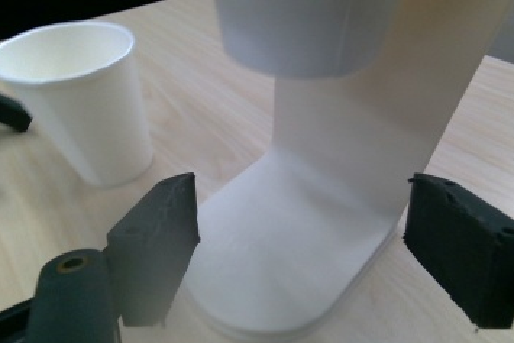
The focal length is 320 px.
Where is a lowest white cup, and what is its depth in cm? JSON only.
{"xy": [64, 64], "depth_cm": 21.0}
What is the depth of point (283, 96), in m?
0.198
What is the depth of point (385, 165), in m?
0.170
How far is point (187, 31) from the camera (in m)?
0.427
